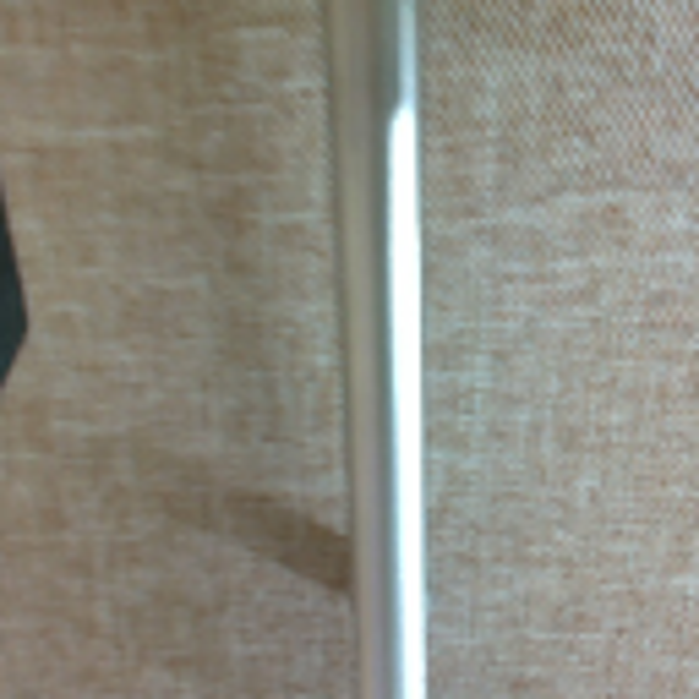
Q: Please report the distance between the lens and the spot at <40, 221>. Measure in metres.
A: 0.427 m.
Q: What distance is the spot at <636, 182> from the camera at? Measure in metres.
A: 0.403 m.
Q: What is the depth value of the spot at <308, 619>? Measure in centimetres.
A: 50.6 cm.
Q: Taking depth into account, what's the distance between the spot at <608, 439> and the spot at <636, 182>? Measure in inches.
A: 5.0 in.
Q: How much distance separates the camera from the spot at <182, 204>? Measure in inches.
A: 16.6 in.
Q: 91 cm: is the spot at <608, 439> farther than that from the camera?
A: No.
